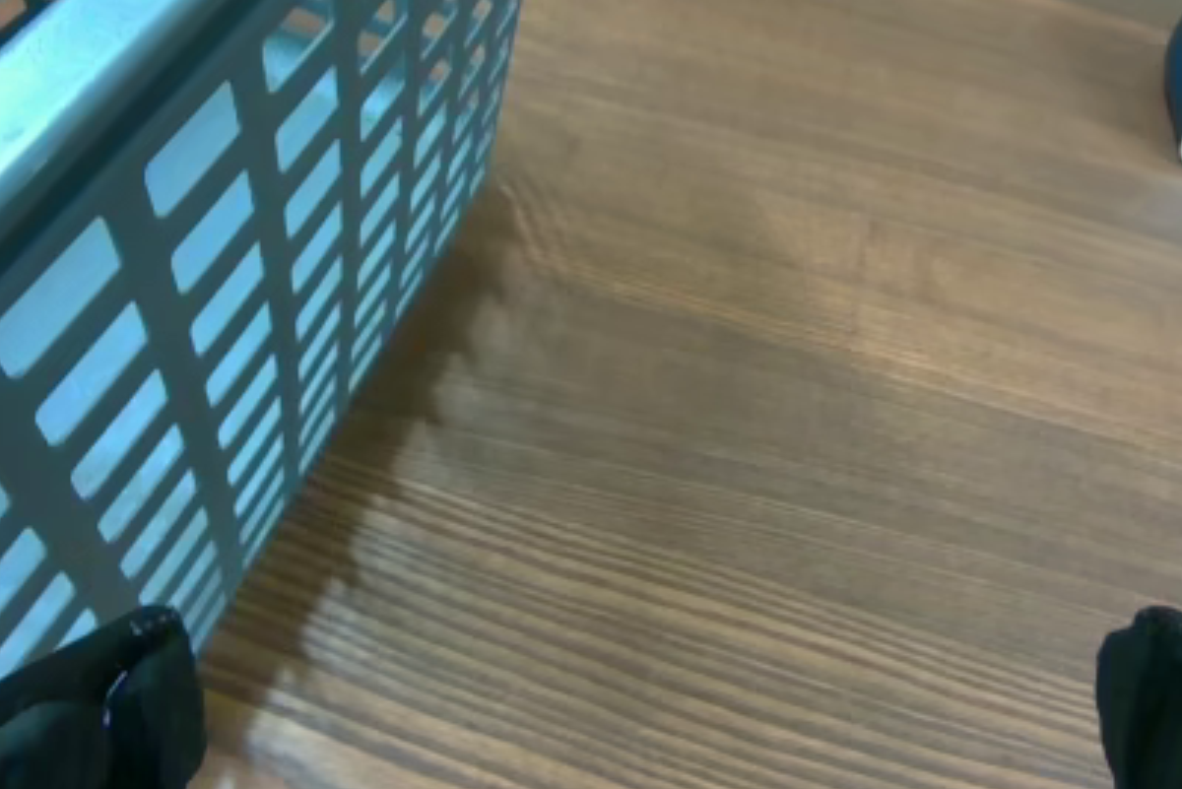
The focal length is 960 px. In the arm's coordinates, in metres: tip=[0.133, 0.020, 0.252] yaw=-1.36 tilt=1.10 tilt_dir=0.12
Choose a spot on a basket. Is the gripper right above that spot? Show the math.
Basket: pixel (119, 10)
Spot straight below the gripper: below the picture
Gap right in the picture ≈ -0.080 m
Gap up in the picture ≈ 0.087 m
Picture right, in the arm's axes = (cos(yaw), sin(yaw)) = (cos(-1.36), sin(-1.36)) = (0.209, -0.978)
Picture up, in the arm's axes = (-sin(yaw), cos(yaw)) = (0.978, 0.209)
Move = gap right * picture right + gap up * picture up = -0.080 * (0.209, -0.978) + 0.087 * (0.978, 0.209) = (0.068, 0.096) m
Goal = tip + move = (0.133, 0.020) + (0.068, 0.096) = (0.201, 0.116) m
Distance to move = sqrt(0.068^2 + 0.096^2) = 0.118 m
Lined up (within 0.02 m)? 0.118 >= 0.02, so no
